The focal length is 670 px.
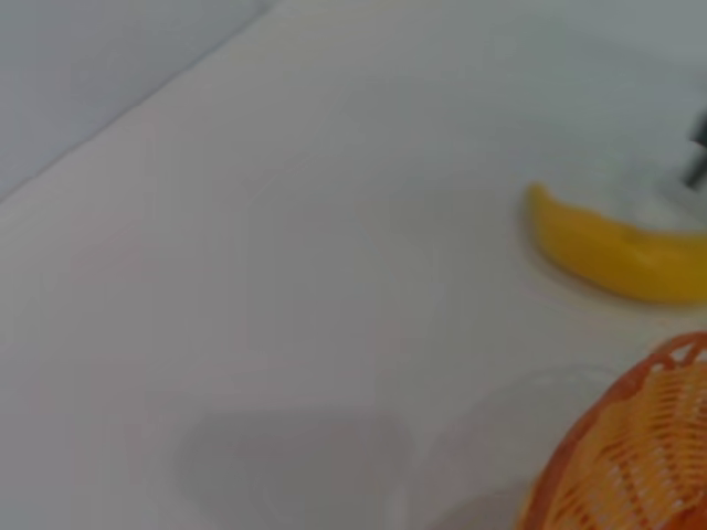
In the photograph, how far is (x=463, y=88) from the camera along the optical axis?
53.3cm

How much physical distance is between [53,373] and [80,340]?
2.3 cm

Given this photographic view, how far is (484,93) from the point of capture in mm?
529

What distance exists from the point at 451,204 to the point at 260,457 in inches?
8.34

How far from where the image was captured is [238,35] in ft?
1.917

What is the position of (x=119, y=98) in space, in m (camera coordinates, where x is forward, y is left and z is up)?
(0.484, 0.161, 0.121)

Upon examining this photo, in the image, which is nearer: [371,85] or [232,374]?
[232,374]

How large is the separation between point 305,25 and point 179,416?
39.2 cm

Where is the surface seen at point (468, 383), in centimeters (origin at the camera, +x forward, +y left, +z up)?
(35.2, -6.4, -6.1)

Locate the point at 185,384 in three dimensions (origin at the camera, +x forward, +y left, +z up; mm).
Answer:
(347, 83, -60)

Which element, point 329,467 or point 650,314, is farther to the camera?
point 650,314

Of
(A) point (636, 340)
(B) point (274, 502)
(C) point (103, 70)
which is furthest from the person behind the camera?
(C) point (103, 70)

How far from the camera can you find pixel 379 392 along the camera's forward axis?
1.137 ft

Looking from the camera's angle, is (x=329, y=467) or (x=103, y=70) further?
(x=103, y=70)

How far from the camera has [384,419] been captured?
337 mm

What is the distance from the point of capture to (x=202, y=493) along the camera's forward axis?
308 mm

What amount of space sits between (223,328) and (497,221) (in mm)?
188

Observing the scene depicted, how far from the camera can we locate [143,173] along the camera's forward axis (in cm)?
46.1

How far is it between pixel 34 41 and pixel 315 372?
0.255m

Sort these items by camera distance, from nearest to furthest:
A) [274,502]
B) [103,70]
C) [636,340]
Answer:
1. [274,502]
2. [636,340]
3. [103,70]

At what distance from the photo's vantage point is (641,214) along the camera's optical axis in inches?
17.34

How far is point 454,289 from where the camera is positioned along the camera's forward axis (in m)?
0.395

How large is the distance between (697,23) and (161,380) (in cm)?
54.8
